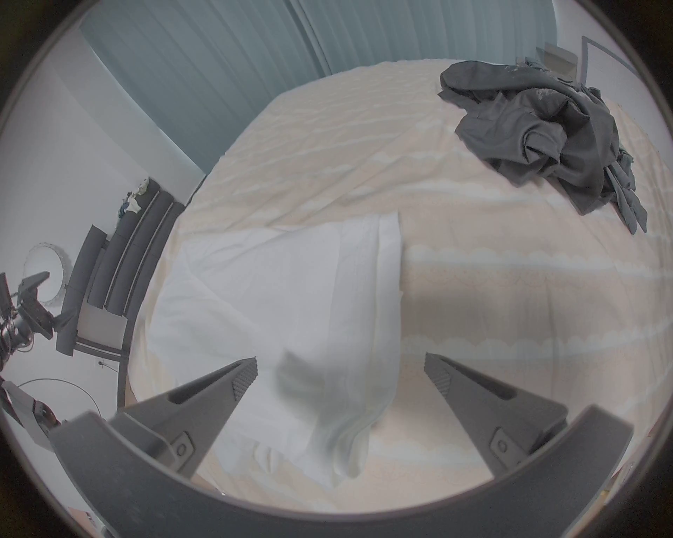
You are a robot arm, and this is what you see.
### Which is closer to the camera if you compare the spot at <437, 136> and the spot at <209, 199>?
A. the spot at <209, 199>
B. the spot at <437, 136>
B. the spot at <437, 136>

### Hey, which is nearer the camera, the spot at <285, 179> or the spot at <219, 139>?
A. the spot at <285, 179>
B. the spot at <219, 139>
A. the spot at <285, 179>

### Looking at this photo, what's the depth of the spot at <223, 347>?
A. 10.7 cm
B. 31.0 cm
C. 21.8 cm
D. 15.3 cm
D. 15.3 cm

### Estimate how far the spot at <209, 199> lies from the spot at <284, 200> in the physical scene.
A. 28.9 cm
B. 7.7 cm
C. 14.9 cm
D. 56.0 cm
A. 28.9 cm

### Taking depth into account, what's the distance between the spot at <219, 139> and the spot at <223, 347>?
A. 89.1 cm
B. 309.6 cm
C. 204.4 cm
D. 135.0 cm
C. 204.4 cm

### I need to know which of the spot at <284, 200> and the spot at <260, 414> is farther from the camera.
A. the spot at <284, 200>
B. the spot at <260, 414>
A. the spot at <284, 200>

